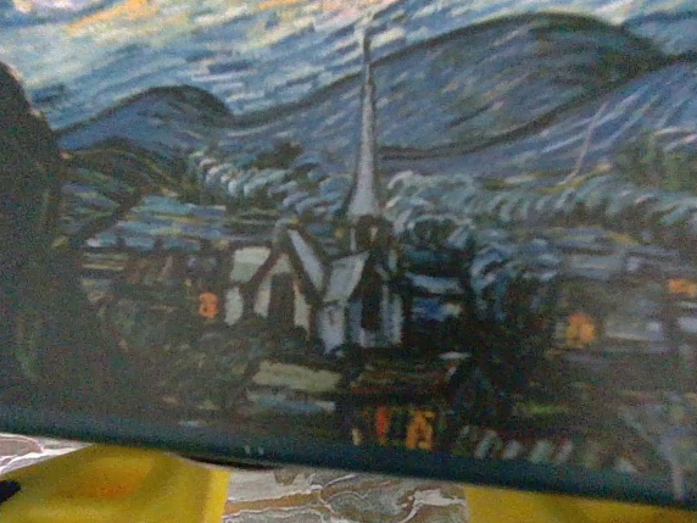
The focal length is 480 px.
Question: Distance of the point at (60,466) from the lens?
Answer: 6.9 centimeters.

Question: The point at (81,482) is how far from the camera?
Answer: 6.8 centimeters.

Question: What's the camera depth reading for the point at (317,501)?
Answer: 11.4 centimeters.

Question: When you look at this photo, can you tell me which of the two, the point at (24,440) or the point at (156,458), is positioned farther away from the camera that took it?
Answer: The point at (24,440).

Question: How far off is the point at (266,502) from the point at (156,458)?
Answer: 5.4 centimeters.

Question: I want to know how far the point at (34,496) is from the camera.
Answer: 6.1 centimeters.

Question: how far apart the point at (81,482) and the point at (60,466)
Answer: 0.4 centimeters.

